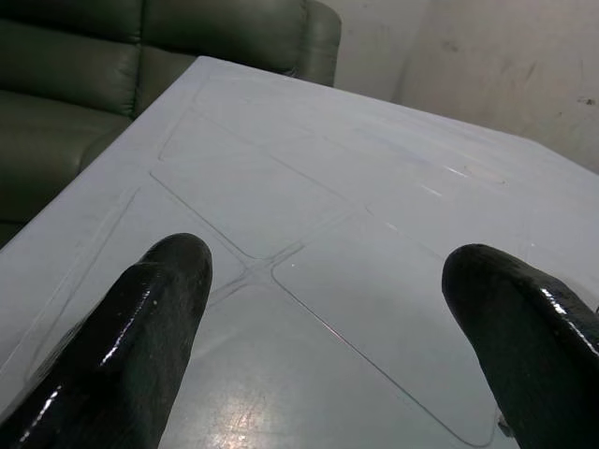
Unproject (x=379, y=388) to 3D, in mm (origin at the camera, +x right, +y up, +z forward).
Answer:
(27, -59, 136)

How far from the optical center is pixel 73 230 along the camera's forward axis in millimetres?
167

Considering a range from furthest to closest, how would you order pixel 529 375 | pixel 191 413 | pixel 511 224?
pixel 511 224
pixel 191 413
pixel 529 375

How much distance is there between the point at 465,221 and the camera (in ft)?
1.026

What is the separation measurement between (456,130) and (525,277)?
72.2 cm

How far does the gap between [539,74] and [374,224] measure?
41.94 inches

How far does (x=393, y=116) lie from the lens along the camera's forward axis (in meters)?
0.681

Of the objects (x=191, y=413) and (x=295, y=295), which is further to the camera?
(x=295, y=295)

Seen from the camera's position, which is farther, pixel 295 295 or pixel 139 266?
pixel 295 295

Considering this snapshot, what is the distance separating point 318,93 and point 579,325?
66.9cm

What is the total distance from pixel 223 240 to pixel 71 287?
0.072 meters

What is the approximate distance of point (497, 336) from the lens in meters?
0.080

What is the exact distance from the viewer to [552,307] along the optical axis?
68 millimetres

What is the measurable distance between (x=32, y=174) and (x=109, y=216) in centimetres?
86.8

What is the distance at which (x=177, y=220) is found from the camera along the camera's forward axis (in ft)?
0.650

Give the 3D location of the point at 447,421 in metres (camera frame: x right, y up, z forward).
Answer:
(0.049, -0.068, 0.131)

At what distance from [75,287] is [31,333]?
24 millimetres

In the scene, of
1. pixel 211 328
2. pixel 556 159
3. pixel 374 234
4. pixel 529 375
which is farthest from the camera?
pixel 556 159

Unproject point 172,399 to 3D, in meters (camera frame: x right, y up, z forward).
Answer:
(-0.028, -0.038, 0.081)

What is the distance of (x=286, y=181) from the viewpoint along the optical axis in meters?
0.286

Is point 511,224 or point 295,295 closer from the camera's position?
point 295,295

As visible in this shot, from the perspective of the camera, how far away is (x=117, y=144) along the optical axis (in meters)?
0.265

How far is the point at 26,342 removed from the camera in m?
0.114
